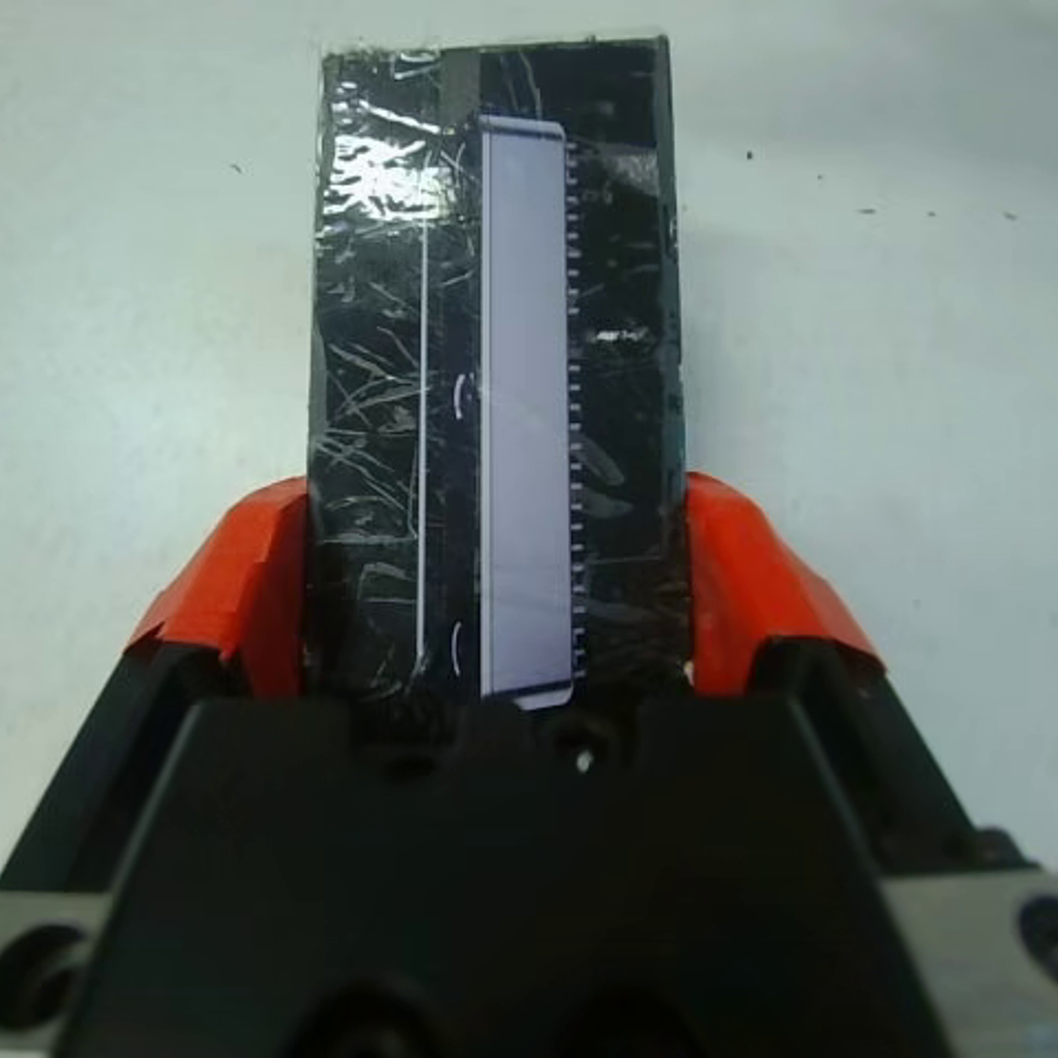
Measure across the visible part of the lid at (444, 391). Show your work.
Actual size ~ 6.1 cm
Edges: (312, 396), (680, 384)
Size in pixels = sqrt((680 - 312)**2 + (396 - 384)**2) = 368 px
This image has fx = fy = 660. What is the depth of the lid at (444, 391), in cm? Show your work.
Distance from the camera = focal length * actual size / size in pixels = 660 * 6.1 / 368 = 10.9 cm
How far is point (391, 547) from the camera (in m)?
0.107
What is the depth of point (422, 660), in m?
0.103
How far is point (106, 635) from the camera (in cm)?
13.0
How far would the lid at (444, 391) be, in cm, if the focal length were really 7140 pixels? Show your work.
Distance from the camera = focal length * actual size / size in pixels = 7140 * 6.1 / 368 = 118.4 cm
